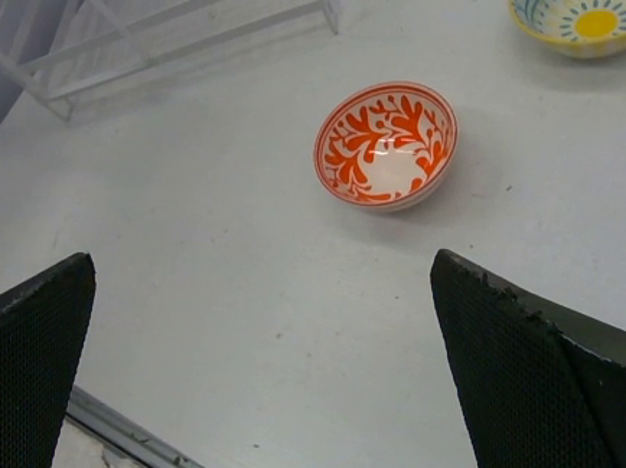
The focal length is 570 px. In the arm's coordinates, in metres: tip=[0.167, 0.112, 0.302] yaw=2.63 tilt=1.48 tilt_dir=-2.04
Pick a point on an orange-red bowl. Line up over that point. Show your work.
Orange-red bowl: pixel (387, 144)
Spot straight below the gripper: (471, 432)
Offset right in the image ≈ -0.023 m
Offset up in the image ≈ 0.228 m
Image right, in the arm's axes = (cos(yaw), sin(yaw)) = (cos(2.63), sin(2.63)) = (-0.872, 0.490)
Image up, in the arm's axes = (-sin(yaw), cos(yaw)) = (-0.490, -0.872)
Move = offset right × image right + offset up × image up = -0.023 × (-0.872, 0.490) + 0.228 × (-0.490, -0.872) = (-0.092, -0.210) m
Target = tip + move = (0.167, 0.112) + (-0.092, -0.210) = (0.075, -0.098) m
Length of the move = √((-0.092)² + (-0.210)²) = 0.229 m
Lined up already (within 0.02 m)? 0.229 ≥ 0.02, so no
